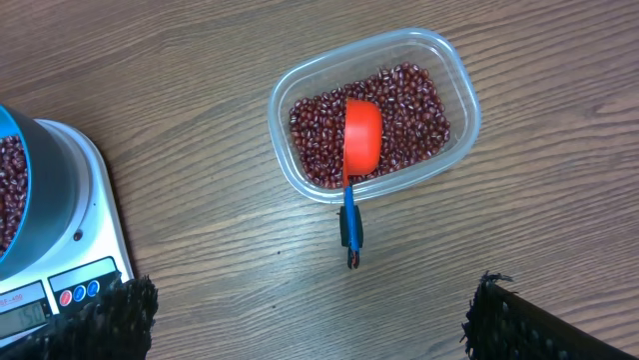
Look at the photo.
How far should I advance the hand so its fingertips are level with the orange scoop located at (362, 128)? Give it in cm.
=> 17.2 cm
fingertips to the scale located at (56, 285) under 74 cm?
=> Yes
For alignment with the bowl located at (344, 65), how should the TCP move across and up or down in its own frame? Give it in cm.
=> 2.2 cm right, then 4.4 cm up
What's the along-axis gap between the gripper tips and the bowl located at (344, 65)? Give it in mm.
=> 214 mm
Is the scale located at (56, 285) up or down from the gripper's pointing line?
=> Down
